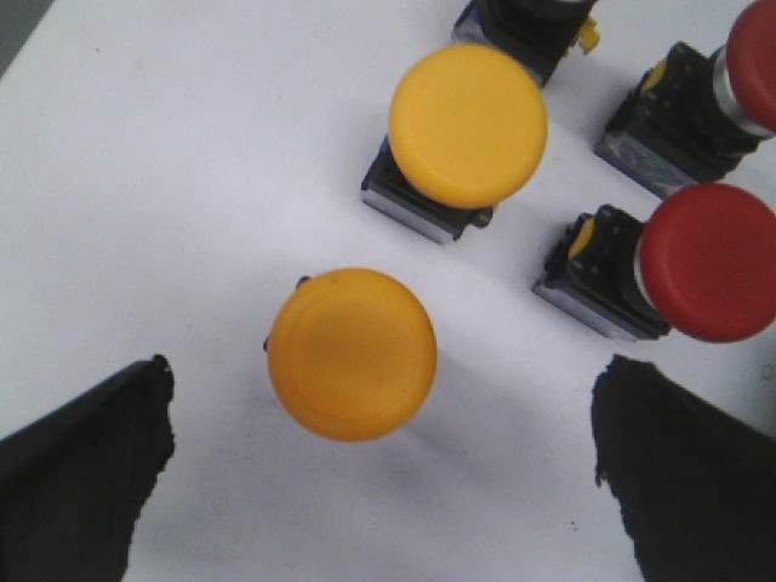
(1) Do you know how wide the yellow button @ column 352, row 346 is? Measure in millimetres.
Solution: roughly 37 mm
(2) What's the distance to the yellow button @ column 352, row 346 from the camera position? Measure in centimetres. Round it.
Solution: roughly 13 cm
